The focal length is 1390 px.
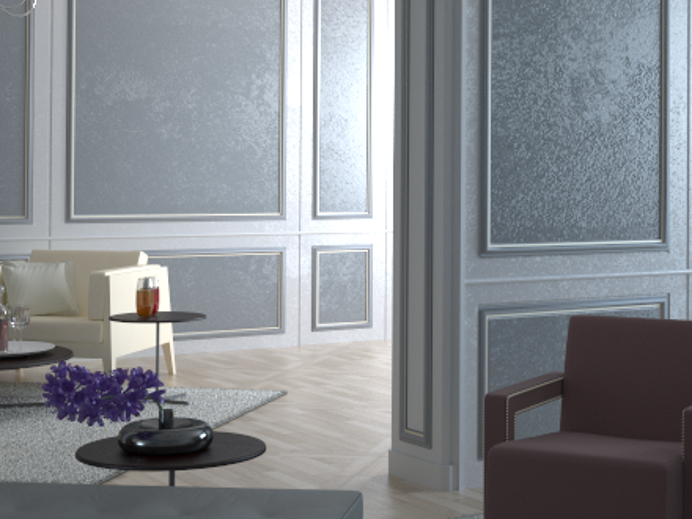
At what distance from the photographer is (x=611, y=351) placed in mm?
3672

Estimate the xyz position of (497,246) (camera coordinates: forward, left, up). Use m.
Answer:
(4.52, -0.49, 0.04)

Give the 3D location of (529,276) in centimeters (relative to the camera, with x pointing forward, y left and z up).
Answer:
(460, -61, -6)

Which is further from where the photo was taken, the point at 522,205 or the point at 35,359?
the point at 35,359

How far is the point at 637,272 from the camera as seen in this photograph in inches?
190

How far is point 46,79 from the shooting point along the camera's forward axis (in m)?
7.50

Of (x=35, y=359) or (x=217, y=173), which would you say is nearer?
(x=35, y=359)

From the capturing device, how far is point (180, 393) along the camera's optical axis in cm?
637

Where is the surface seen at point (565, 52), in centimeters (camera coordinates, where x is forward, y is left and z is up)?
(463, -74, 70)

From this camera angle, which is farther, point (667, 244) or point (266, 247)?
point (266, 247)

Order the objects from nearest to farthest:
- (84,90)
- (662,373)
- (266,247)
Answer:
(662,373) → (84,90) → (266,247)

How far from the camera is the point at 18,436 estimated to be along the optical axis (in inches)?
215

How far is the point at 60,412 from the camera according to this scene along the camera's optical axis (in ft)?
9.81

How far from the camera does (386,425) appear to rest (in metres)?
5.67

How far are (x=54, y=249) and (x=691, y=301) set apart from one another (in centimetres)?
382

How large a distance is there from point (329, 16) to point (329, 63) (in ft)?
0.93

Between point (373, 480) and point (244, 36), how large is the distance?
13.1ft

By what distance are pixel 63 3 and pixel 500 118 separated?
12.2ft

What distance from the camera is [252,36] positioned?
26.4 feet

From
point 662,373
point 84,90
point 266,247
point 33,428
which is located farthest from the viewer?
point 266,247

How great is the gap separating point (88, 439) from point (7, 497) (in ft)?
8.40

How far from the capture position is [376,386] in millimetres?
6718

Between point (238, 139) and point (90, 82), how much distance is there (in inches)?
35.8
